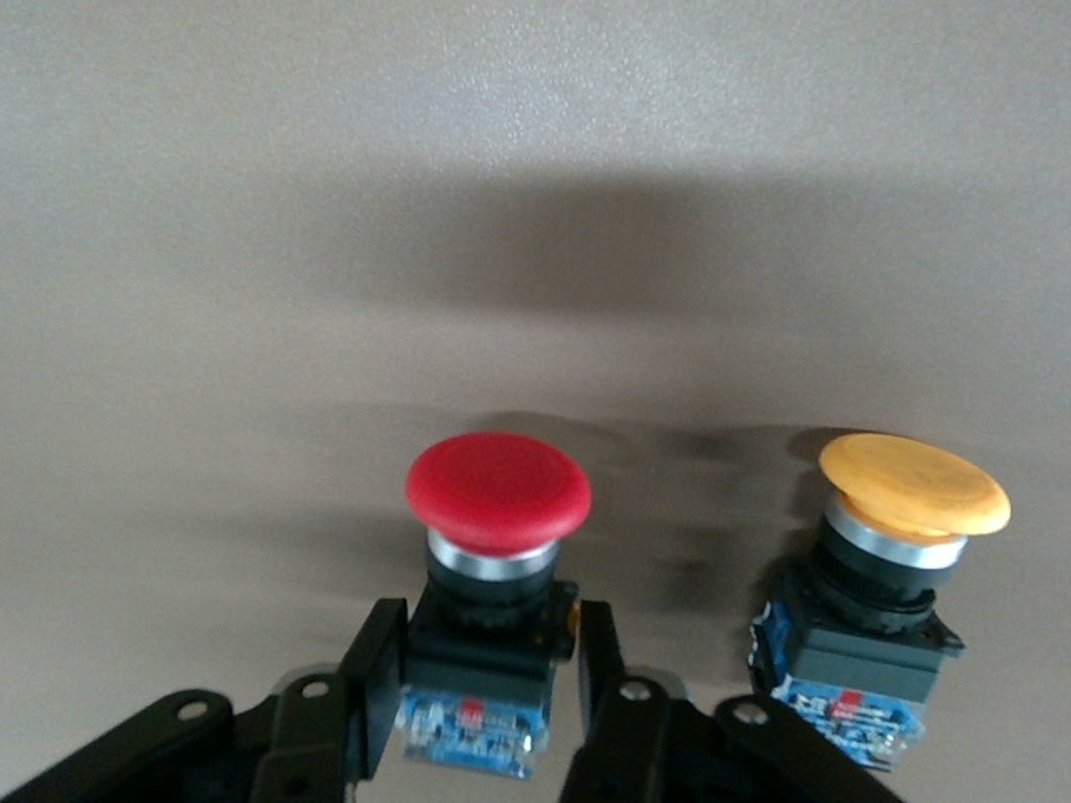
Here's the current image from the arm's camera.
Tap the orange-yellow button at <921, 492> on its side nearest the red button at <499, 494>. Does it scoot right or left as the camera sees it?
[A] right
[B] left
Answer: A
Is it wrong to say the orange-yellow button at <921, 492> isn't to the right of the red button at <499, 494>?
[A] yes
[B] no
Answer: A
